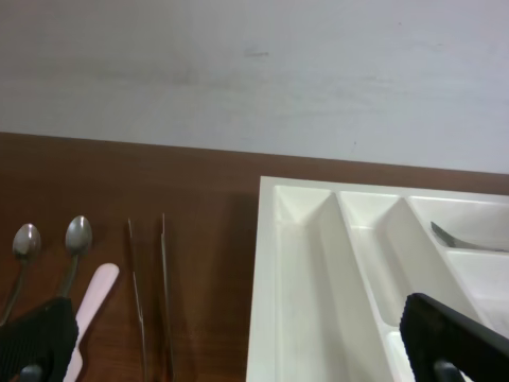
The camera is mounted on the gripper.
Q1. how much further forward from the fingertips to the white plastic spoon @ (x=105, y=276)
I need it in cm.
A1. 19.2cm

Q2. Robot self-check: advance 34cm in gripper direction; still short of the metal spoon @ (x=27, y=238)?
A2. No

Q3. How far to the left or right of where the gripper is pointing is the metal spoon @ (x=27, y=238), in cm?
A3. Left: 22.8cm

